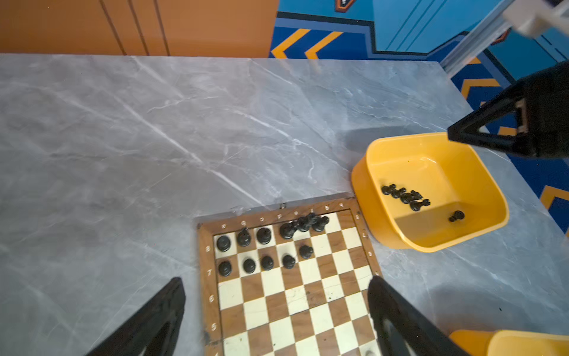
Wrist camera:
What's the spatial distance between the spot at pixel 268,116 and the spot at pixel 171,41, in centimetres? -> Somewhere around 22.1 centimeters.
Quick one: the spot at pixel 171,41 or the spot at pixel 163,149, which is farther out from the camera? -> The farther one is the spot at pixel 171,41.
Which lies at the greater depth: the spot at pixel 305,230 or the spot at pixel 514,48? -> My answer is the spot at pixel 514,48.
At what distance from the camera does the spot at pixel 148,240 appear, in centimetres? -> About 24.7 centimeters.
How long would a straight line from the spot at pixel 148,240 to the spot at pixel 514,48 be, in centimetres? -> Somewhere around 89.2 centimeters.
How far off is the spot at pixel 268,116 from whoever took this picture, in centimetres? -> Its depth is about 37.0 centimeters.
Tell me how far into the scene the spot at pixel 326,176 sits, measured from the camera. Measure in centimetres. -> Around 34.6 centimeters.
